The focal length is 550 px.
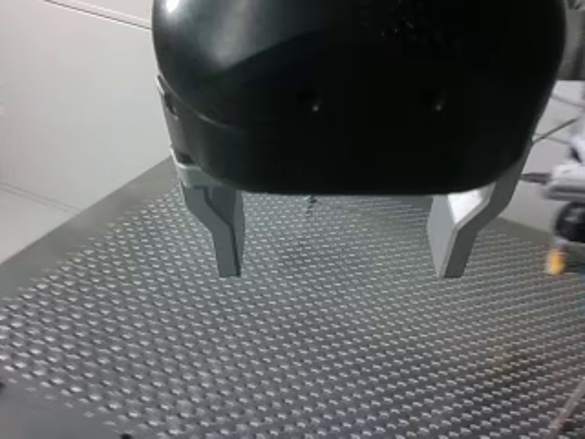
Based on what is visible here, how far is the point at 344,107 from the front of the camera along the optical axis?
8.5cm

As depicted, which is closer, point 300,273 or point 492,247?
point 300,273

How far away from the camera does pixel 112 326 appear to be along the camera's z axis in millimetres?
578

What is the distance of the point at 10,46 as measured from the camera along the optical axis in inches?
67.53

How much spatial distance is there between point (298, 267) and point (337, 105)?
65.0cm

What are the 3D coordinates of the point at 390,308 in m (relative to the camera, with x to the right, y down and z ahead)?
(0.123, 0.111, 0.693)

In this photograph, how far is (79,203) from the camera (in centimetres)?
189.0

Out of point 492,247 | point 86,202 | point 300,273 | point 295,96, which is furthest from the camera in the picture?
point 86,202

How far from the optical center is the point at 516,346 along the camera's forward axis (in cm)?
67.1

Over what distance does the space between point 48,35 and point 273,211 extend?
46.21 inches

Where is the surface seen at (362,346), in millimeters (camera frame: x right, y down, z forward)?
(79, 143, 621)

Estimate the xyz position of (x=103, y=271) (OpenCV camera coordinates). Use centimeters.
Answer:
(-22.1, 6.1, 65.1)

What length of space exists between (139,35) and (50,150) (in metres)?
0.546

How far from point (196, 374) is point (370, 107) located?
500mm

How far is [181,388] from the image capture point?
0.523 meters

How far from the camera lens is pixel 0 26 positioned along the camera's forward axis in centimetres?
169.6

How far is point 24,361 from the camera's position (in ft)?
1.701

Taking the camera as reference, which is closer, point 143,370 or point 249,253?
point 143,370

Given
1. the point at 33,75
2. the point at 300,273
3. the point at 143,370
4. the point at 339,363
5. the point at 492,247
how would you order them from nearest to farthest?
the point at 143,370 < the point at 339,363 < the point at 300,273 < the point at 492,247 < the point at 33,75

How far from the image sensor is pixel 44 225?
1.879 meters

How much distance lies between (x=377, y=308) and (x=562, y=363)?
228 mm

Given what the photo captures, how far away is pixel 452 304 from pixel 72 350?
46.1 cm
